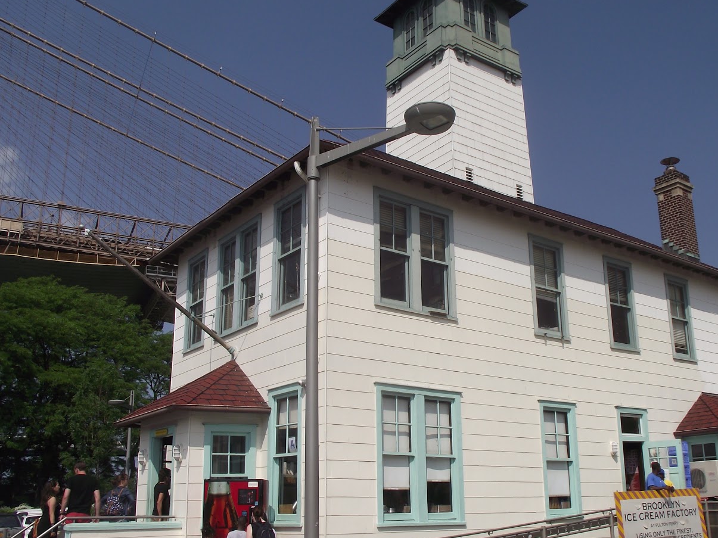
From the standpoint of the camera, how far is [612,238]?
679 inches

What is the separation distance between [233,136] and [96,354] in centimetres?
1494

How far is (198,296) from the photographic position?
17.5 m

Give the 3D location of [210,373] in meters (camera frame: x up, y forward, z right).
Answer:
(-2.01, 15.16, -2.85)

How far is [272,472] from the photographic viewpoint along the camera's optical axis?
1319 centimetres

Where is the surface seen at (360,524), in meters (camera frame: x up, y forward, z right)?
(-3.98, 12.06, 0.02)

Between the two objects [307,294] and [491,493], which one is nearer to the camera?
[307,294]

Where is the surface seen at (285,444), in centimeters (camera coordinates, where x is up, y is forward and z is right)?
(-293, 1306, -122)

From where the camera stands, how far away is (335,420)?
12.2 m

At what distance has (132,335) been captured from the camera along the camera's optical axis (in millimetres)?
43469

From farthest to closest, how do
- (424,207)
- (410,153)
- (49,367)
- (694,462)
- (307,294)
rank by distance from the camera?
(49,367), (410,153), (694,462), (424,207), (307,294)

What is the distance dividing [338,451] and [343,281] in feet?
9.15

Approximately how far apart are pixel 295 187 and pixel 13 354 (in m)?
28.8

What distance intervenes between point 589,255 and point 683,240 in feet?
21.8

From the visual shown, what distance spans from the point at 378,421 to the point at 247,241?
502 centimetres

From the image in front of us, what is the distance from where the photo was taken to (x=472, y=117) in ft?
81.8

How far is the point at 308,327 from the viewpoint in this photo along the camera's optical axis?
8.84 meters

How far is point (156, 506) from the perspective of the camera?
47.2ft

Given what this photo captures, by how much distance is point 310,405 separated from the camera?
8.36 metres

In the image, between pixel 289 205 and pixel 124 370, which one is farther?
pixel 124 370

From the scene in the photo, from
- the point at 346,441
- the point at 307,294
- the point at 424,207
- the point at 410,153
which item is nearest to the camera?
the point at 307,294

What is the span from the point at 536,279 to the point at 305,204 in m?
5.47

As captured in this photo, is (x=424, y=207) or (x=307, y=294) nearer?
(x=307, y=294)
